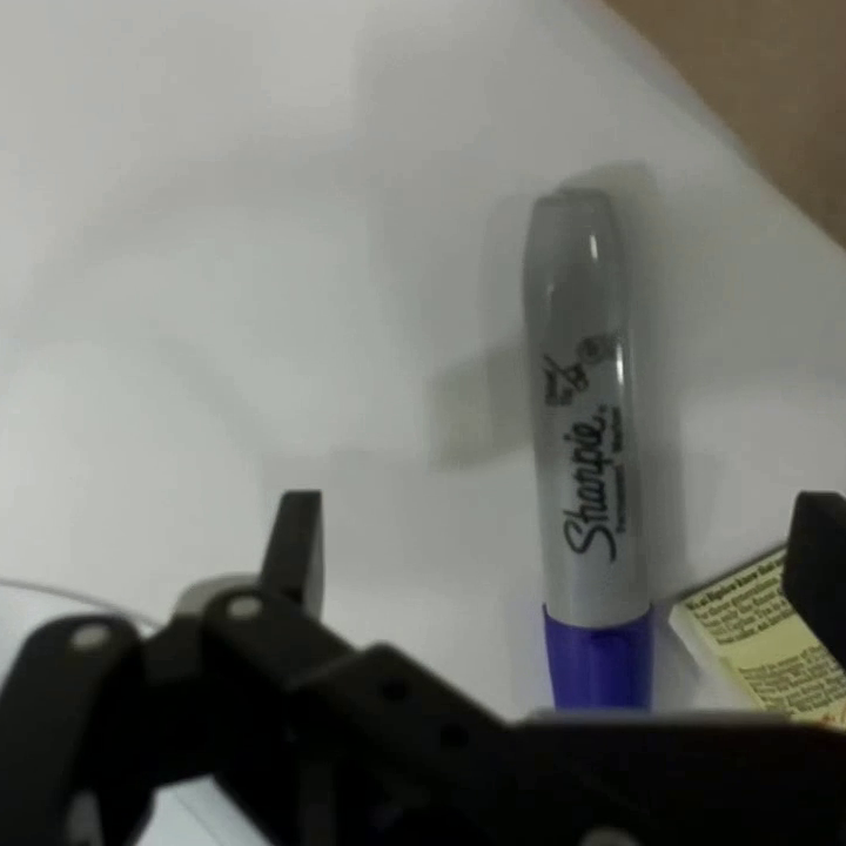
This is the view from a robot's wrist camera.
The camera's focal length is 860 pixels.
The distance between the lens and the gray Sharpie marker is 15.9 centimeters.
